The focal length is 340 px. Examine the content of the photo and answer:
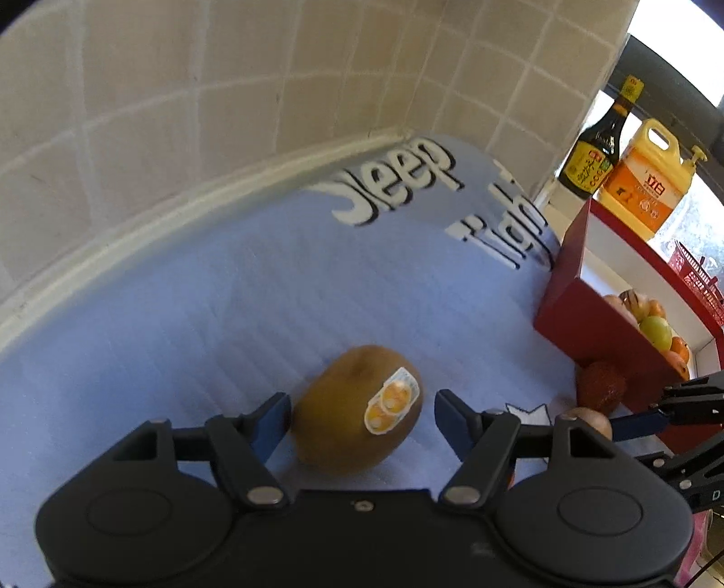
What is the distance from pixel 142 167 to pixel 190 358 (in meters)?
0.123

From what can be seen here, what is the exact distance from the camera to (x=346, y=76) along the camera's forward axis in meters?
0.252

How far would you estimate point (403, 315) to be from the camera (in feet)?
0.726

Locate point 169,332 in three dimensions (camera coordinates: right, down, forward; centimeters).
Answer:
(-10.8, 0.8, 16.6)

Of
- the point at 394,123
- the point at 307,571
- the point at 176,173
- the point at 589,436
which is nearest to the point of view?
the point at 307,571

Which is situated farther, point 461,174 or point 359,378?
point 461,174

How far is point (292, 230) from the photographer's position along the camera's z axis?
23.6 centimetres

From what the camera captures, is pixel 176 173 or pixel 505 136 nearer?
pixel 176 173

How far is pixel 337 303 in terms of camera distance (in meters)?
0.212

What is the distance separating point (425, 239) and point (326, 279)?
0.106m

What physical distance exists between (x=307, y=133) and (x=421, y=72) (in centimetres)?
19.1

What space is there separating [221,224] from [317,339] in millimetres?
113

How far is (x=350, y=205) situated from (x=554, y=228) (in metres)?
0.385

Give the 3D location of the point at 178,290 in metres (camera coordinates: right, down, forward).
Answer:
(-0.112, -0.016, 0.182)

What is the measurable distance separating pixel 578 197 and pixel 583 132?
0.125 meters

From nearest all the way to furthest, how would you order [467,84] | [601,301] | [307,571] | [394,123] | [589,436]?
1. [307,571]
2. [589,436]
3. [601,301]
4. [467,84]
5. [394,123]

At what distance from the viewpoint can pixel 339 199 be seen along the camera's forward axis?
270 mm

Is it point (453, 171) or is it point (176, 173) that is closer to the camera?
point (176, 173)

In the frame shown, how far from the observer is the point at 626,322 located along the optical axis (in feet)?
0.668

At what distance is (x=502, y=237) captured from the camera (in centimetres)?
33.2

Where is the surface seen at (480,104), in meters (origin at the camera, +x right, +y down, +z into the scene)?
(0.135, -0.246, 0.320)

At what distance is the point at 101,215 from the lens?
0.509 feet

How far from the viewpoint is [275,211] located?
0.795ft
